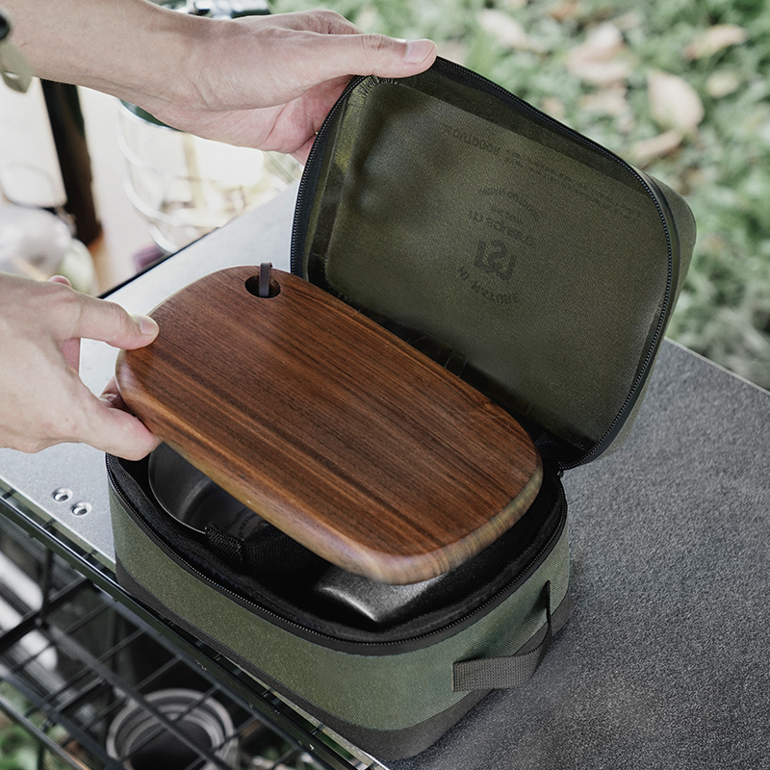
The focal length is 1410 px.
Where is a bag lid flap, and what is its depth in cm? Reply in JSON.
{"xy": [495, 247], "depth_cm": 76.9}
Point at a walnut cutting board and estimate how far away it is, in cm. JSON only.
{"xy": [330, 425], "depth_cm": 70.5}
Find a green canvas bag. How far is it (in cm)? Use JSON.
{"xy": [497, 320], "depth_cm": 78.1}
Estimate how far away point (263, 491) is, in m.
0.668
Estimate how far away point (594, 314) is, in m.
0.744
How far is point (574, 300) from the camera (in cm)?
74.9
